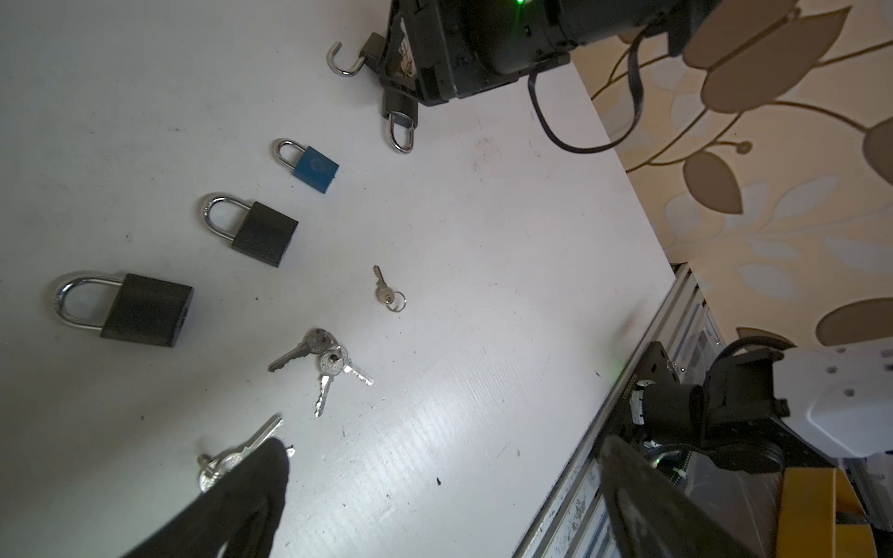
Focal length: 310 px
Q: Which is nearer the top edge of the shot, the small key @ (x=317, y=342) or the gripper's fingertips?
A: the small key @ (x=317, y=342)
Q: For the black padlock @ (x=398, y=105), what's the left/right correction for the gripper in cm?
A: left: 3.9
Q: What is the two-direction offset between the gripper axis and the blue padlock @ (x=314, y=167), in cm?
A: left: 9.2; up: 5.4
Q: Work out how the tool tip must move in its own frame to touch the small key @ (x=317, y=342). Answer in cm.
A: left: 8.4; down: 4.2; forward: 10.9
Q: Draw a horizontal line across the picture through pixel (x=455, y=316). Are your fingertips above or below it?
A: below
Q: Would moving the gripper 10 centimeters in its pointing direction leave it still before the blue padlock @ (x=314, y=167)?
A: yep
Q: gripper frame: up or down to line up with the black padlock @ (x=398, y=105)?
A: up
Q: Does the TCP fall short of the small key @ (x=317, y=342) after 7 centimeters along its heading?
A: yep
